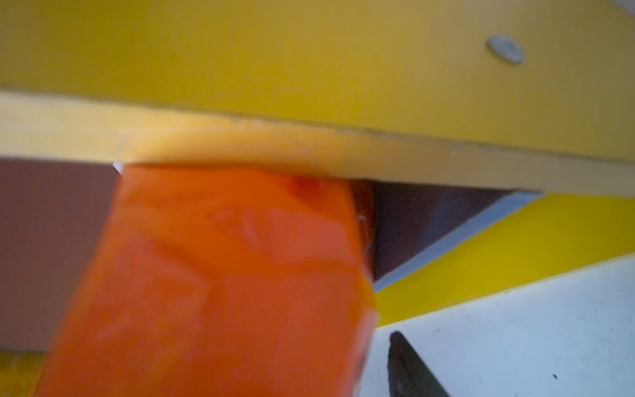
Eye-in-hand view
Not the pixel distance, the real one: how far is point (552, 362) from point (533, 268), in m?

around 0.062 m

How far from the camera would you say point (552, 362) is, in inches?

around 6.7 in

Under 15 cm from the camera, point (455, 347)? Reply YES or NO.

NO

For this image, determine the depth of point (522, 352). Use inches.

around 7.5 in

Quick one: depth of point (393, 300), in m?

around 0.350 m

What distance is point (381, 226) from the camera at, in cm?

around 12.4 cm

